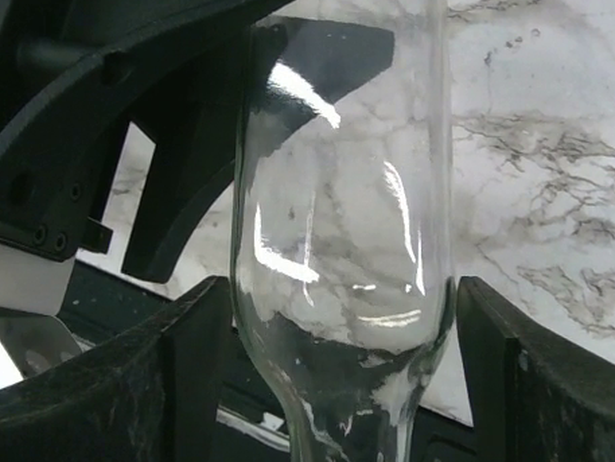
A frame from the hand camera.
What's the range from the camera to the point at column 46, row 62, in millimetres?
130
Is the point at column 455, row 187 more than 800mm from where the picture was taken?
no
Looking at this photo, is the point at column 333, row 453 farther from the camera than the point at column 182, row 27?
yes
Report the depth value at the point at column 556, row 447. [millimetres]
70
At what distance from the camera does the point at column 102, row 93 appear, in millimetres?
133
